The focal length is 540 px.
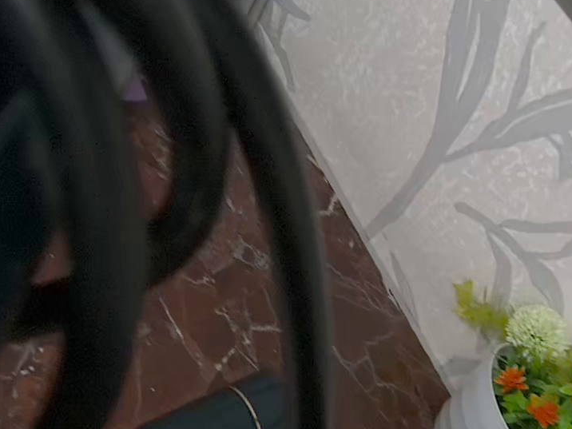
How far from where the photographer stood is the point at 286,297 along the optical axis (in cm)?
6.8

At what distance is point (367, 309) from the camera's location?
2.093 ft

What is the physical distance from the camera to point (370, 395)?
1.853 ft

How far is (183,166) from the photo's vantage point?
0.199 feet

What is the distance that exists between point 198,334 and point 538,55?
43.4 cm

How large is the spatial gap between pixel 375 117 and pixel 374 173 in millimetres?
70

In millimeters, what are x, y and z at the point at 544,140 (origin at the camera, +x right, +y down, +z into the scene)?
(279, -74, 540)

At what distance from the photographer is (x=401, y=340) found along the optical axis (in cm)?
63.3

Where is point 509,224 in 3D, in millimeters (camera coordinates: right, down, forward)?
(258, 11, 581)

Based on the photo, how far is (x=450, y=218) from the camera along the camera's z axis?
643 millimetres

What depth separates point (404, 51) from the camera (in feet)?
2.209

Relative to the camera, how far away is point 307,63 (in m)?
0.816

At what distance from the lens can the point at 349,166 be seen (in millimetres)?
765

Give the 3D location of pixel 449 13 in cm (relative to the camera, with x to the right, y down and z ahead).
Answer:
(19.6, -22.0, 61.9)
